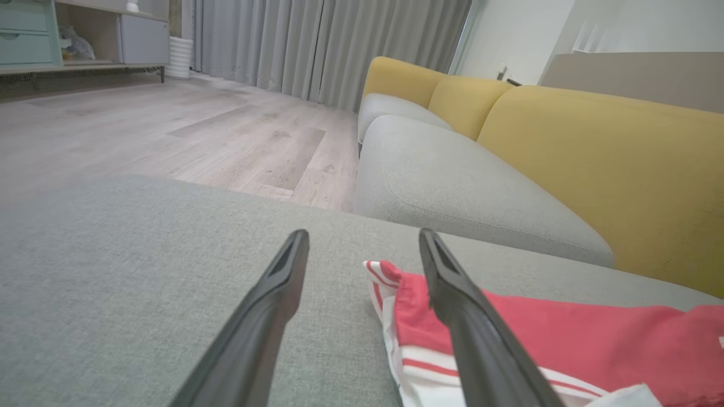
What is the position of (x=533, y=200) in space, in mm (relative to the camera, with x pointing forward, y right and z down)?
(649, 408, -34)

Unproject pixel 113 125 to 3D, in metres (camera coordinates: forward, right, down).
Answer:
(1.289, -1.199, -0.437)

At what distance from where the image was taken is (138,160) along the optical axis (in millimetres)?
1060

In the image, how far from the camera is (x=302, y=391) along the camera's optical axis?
0.144 m

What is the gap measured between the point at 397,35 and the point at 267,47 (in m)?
1.459

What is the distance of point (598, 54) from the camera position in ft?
3.915

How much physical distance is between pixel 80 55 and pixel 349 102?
238.9 centimetres

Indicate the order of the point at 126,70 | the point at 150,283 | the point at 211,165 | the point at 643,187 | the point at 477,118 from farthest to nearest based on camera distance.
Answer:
the point at 126,70, the point at 477,118, the point at 211,165, the point at 643,187, the point at 150,283

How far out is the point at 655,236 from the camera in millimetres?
578

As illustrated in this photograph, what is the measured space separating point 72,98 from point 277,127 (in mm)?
1147

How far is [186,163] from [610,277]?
4.482ft

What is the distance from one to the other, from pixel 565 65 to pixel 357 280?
1.785 metres

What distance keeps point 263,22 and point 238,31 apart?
30.7 cm

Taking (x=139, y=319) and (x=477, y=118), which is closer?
(x=139, y=319)

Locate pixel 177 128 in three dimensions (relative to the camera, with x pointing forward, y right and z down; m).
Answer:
(1.456, -0.986, -0.466)

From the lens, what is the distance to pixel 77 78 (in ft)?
5.874

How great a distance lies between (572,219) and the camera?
0.635 meters

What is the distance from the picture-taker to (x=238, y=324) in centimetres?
6.5

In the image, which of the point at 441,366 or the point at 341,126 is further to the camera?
the point at 341,126

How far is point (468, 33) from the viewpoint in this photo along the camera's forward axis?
2.836 metres

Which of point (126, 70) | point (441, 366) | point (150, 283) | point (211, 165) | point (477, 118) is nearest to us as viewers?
point (441, 366)

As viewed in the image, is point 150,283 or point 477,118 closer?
point 150,283

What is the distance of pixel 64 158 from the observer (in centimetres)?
94.7
